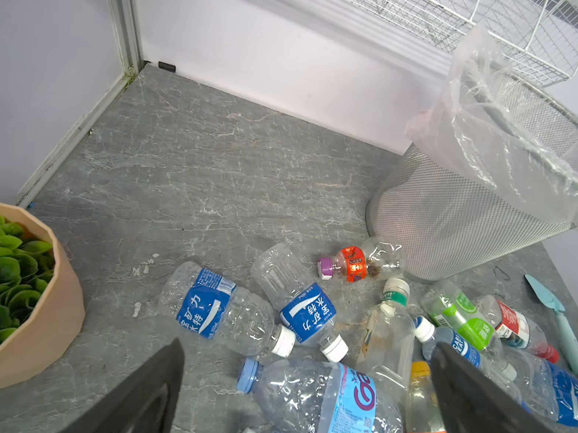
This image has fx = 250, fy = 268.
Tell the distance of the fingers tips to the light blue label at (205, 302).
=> 8.7 in.
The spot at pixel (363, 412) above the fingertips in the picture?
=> No.
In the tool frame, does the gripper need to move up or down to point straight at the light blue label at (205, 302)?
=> Down.
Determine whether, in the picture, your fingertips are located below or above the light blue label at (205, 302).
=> Below.
